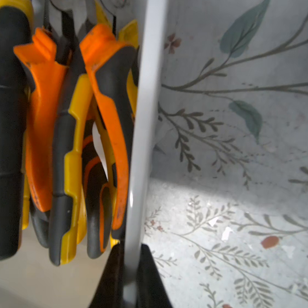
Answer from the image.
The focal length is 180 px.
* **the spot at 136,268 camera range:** 7.3 centimeters
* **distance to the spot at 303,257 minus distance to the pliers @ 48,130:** 5.3 centimeters
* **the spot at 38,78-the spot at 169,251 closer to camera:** the spot at 38,78
